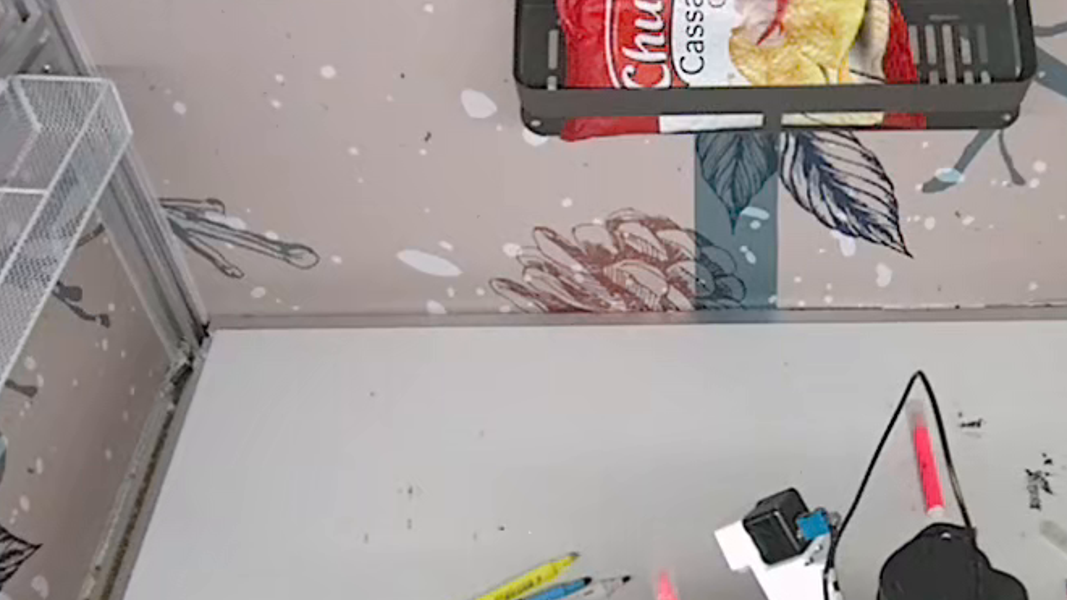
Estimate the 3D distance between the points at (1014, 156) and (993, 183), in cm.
3.5
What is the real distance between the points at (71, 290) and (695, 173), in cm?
59.1
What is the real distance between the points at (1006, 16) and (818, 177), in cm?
26.2
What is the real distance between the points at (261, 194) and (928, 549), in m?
0.828
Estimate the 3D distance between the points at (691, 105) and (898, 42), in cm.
16.6
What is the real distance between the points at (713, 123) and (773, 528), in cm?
40.2
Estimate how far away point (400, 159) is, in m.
1.134
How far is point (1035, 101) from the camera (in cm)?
108.8
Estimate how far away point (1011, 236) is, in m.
1.213
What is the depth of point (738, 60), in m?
0.892
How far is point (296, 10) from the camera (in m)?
1.011
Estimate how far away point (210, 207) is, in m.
1.171
